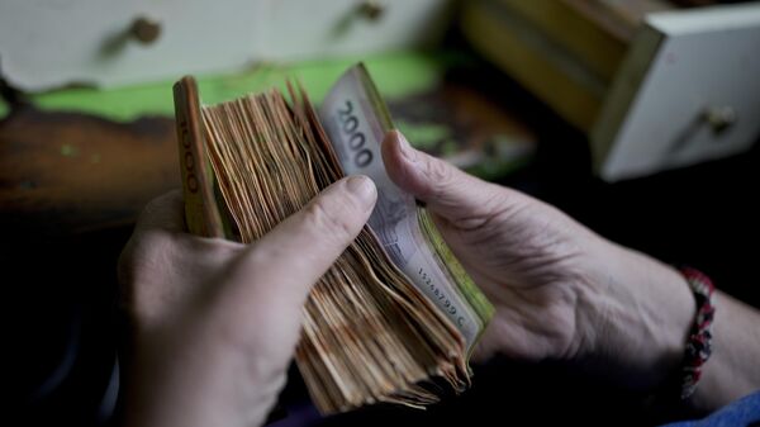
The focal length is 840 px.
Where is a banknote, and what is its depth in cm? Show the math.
Position in the image: (398, 208)
Opposite edges: (335, 84), (474, 342)
Size in pixels = √((474 - 335)² + (342 - 84)²) = 293 px
Physical size ≈ 13.3 cm
Distance from the camera = focal length · physical size / size in pixels = 840 · 13.3 / 293 = 38.1 cm
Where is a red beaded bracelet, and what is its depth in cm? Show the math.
Position in the image: (698, 330)
Opposite edges: (687, 398), (702, 273)
Size in pixels = √((702 - 687)² + (398 - 273)²) = 126 px
Physical size ≈ 7.2 cm
Distance from the camera = focal length · physical size / size in pixels = 840 · 7.2 / 126 = 48.0 cm
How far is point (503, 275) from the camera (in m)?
0.48
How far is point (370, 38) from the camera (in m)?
0.59
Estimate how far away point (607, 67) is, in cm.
53.8
